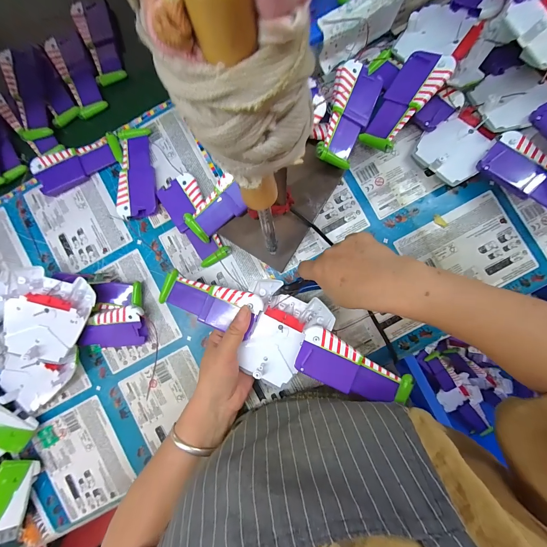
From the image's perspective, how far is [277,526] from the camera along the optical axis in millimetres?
177

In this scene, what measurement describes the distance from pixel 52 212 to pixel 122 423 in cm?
30.4

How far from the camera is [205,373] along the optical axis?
290mm

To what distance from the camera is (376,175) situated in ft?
1.131

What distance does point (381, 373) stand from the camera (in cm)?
28.4

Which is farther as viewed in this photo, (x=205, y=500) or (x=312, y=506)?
(x=205, y=500)

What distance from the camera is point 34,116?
14.68 inches

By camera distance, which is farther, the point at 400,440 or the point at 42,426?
the point at 42,426

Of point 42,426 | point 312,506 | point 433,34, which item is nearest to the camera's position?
point 312,506

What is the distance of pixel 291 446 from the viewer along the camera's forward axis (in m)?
0.235

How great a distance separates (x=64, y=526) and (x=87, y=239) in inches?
15.17

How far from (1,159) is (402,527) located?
0.596 metres

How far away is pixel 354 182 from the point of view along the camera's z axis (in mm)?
350

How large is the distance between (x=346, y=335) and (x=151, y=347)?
260 mm

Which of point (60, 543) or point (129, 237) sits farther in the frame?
point (60, 543)

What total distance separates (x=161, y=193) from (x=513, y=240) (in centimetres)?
44.5

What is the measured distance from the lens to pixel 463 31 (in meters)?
0.308

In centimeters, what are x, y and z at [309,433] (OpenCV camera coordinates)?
(3.2, 14.3, 24.1)

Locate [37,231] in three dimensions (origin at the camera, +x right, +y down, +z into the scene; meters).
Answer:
(-0.329, -0.058, 0.373)

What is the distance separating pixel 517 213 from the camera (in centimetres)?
32.7

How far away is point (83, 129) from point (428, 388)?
72.3 cm

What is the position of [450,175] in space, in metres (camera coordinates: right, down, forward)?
(0.211, -0.117, 0.319)

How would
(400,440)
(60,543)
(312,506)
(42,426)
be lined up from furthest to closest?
(60,543) → (42,426) → (400,440) → (312,506)
